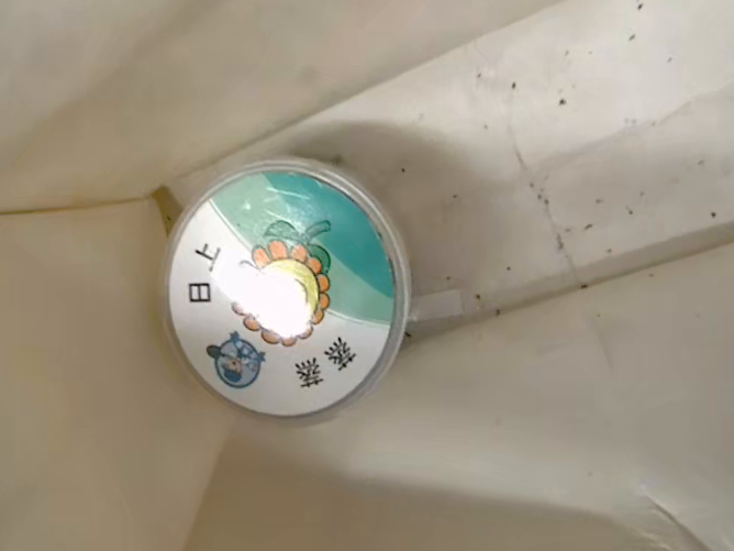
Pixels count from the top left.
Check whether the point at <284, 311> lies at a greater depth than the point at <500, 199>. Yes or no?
No
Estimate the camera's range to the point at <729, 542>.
~9.5 inches
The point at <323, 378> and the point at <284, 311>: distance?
~1.0 inches
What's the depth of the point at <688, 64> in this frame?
~11.7 inches
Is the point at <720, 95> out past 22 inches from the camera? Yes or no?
No
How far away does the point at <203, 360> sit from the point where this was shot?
~10.3 inches
